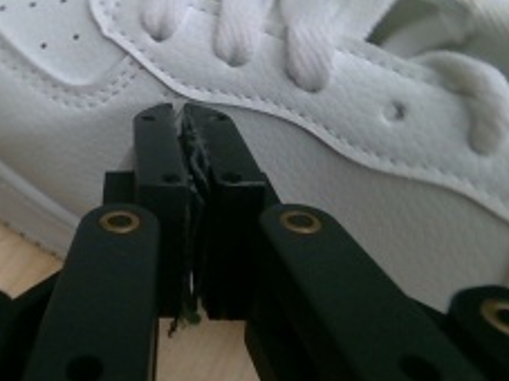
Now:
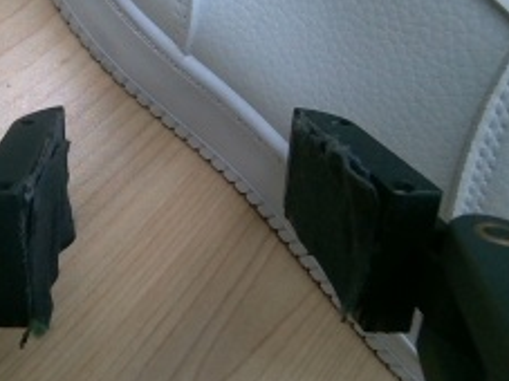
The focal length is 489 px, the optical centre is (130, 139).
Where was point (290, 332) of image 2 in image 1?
out of view
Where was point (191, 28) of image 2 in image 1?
hidden
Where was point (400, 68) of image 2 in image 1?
hidden
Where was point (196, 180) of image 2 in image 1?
hidden
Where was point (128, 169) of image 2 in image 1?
hidden
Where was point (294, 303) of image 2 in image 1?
out of view
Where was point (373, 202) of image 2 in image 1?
on the gripper
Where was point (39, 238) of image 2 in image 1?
on the gripper
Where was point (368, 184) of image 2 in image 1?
on the gripper
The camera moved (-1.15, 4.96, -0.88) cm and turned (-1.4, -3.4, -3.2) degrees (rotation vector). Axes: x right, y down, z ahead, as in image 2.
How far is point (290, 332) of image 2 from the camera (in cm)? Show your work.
Match in image 1: out of view, so can't triangulate
Depth by eye ~ 14.4 cm
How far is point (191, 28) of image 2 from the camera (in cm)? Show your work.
Match in image 1: hidden, so can't triangulate
Depth by eye ~ 12.3 cm
